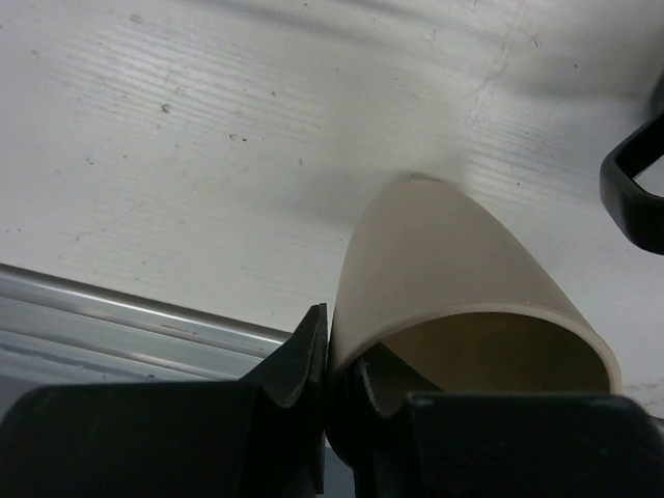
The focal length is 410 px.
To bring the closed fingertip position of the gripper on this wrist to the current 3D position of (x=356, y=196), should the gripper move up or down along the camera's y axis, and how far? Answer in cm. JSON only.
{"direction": "up", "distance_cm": 4.6}

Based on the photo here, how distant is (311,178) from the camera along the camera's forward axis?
0.191m

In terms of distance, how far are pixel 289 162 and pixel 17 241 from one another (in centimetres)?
16.3

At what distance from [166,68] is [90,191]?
0.077 metres

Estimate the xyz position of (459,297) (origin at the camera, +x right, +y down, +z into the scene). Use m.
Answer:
(0.028, 0.010, 0.096)

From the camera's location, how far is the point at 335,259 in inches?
8.44

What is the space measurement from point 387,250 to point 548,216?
10.7 cm

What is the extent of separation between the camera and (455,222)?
0.445 feet

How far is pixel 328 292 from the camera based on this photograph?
8.91 inches

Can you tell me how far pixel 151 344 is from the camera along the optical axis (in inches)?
10.05

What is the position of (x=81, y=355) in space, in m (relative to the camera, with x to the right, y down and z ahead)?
(-0.169, 0.065, 0.263)

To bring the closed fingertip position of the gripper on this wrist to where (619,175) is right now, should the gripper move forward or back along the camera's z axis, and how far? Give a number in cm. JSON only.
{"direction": "back", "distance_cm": 3.9}

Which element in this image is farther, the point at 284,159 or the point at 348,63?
the point at 284,159

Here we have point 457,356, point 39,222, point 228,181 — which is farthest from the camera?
point 39,222

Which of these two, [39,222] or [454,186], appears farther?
[39,222]

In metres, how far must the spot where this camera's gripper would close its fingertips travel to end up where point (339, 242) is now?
0.064

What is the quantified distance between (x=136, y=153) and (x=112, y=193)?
0.092ft

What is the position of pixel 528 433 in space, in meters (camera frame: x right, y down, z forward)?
(0.015, 0.014, 0.031)

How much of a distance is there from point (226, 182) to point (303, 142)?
43 millimetres

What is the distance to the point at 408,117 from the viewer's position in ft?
0.570

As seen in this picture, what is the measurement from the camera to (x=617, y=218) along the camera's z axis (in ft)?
0.359

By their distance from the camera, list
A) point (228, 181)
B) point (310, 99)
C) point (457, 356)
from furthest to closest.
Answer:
point (228, 181)
point (310, 99)
point (457, 356)

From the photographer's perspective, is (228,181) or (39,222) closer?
(228,181)

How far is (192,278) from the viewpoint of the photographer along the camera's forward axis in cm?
22.7

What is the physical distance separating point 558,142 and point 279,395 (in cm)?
16.7

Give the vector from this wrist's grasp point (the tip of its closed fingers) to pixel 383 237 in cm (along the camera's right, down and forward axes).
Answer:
(1.6, -2.4, -0.9)

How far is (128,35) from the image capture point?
16.4 cm
